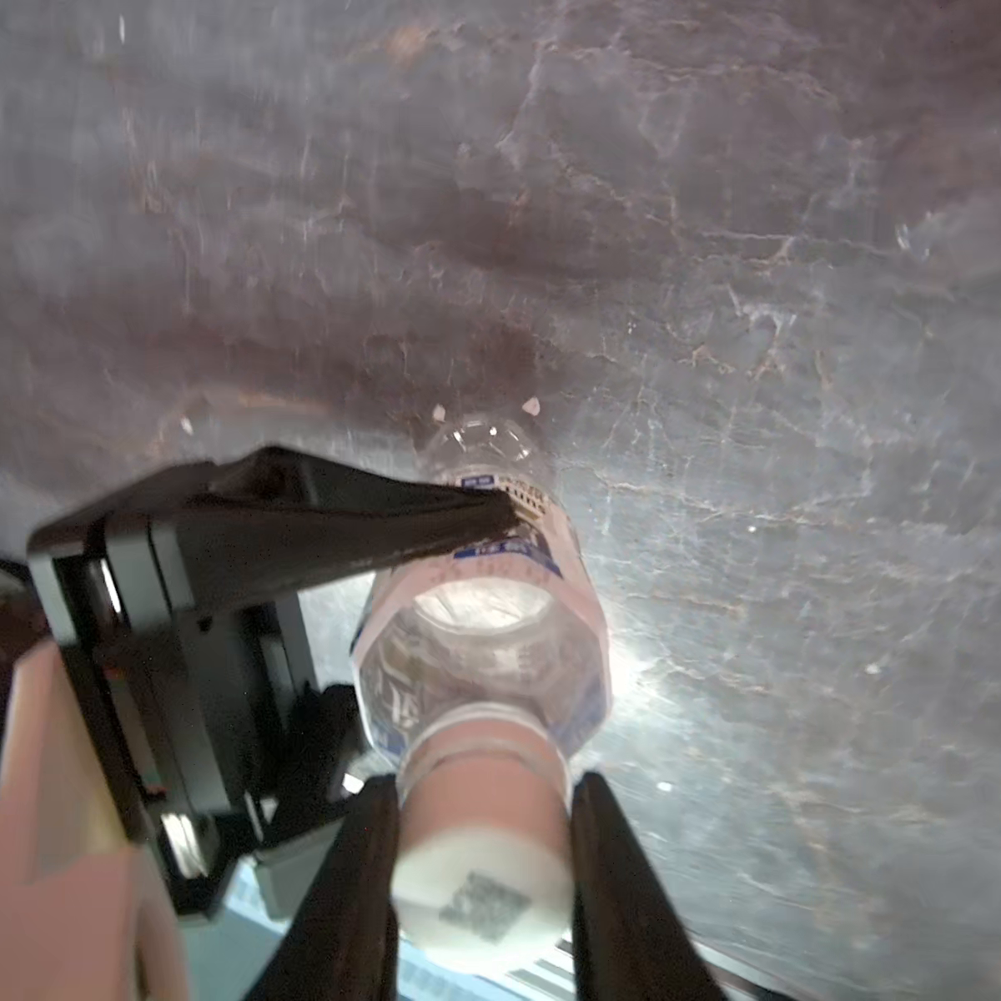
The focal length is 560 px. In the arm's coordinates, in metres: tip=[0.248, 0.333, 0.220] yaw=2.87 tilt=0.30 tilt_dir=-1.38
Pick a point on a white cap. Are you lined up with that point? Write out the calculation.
White cap: pixel (484, 881)
Going straight down, the gripper lands at: (486, 810)
Offset right in the picture ≈ 0.002 m
Offset up in the picture ≈ 0.001 m
Picture right, in the arm's axes = (cos(yaw), sin(yaw)) = (cos(2.87), sin(2.87)) = (-0.963, 0.268)
Picture up, in the arm's axes = (-sin(yaw), cos(yaw)) = (-0.268, -0.963)
Move = offset right · picture right + offset up · picture up = 0.002 · (-0.963, 0.268) + 0.001 · (-0.268, -0.963) = (-0.002, 0.000) m
New position = tip + move = (0.248, 0.333) + (-0.002, 0.000) = (0.246, 0.333) m
Length of the move = √((-0.002)² + 0.000²) = 0.002 m
Lined up (within 0.02 m)? 0.002 < 0.02, so yes
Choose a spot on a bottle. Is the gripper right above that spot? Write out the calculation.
Bottle: pixel (489, 738)
Going straight down, the gripper lands at: (486, 810)
Offset right in the picture ≈ 0.000 m
Offset up in the picture ≈ 0.014 m
Picture right, in the arm's axes = (cos(yaw), sin(yaw)) = (cos(2.87), sin(2.87)) = (-0.963, 0.268)
Picture up, in the arm's axes = (-sin(yaw), cos(yaw)) = (-0.268, -0.963)
Move = offset right · picture right + offset up · picture up = 0.000 · (-0.963, 0.268) + 0.014 · (-0.268, -0.963) = (-0.004, -0.013) m
New position = tip + move = (0.248, 0.333) + (-0.004, -0.013) = (0.244, 0.320) m
Length of the move = √((-0.004)² + (-0.013)²) = 0.014 m
Lined up (within 0.02 m)? 0.014 < 0.02, so yes
